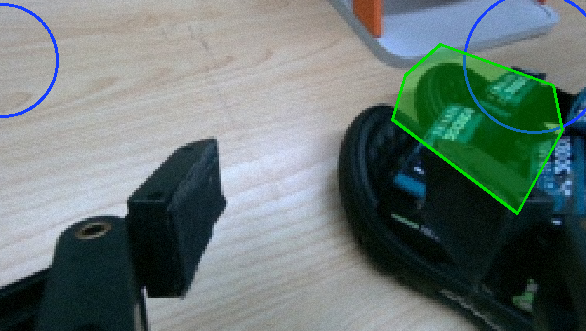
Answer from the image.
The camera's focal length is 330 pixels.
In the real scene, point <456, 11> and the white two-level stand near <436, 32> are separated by 5.6 cm, point to point.
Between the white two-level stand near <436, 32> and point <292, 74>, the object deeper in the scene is the white two-level stand near <436, 32>.
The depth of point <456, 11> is 34.1 cm.
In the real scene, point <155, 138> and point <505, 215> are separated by 19.5 cm, point to point.
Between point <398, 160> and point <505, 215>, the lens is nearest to point <505, 215>.
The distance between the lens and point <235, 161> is 21.0 cm.
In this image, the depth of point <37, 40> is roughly 24.1 cm.
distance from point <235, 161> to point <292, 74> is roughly 9.4 cm
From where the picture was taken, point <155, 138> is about 21.1 cm away.
